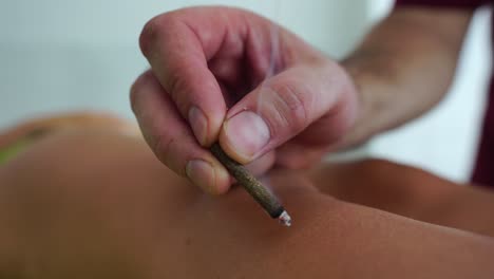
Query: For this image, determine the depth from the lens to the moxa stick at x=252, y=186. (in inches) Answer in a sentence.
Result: The moxa stick at x=252, y=186 is at a depth of 13.9 in.
